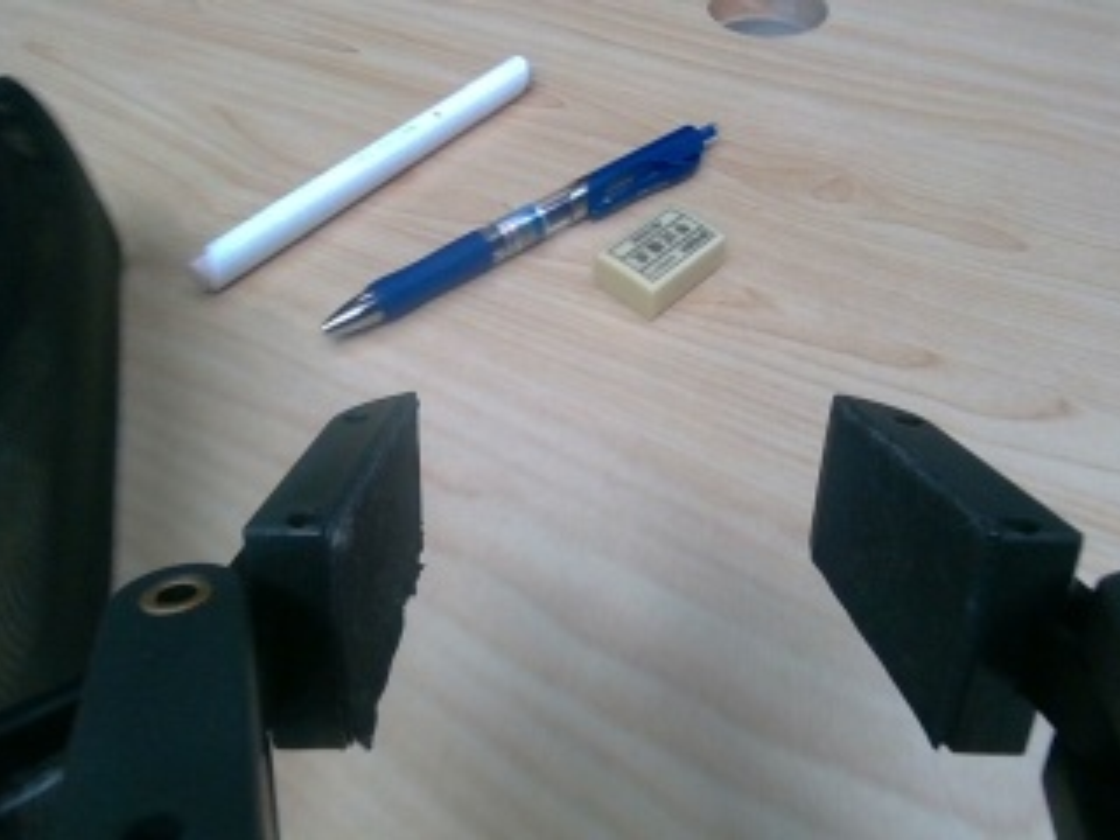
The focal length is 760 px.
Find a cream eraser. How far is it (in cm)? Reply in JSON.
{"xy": [666, 257], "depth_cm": 22.0}
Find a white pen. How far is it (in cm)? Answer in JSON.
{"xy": [302, 211], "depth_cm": 24.2}
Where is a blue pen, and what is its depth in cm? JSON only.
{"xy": [663, 166], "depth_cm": 24.9}
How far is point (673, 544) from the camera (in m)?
0.177
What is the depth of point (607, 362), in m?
0.210
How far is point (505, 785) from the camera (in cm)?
14.8
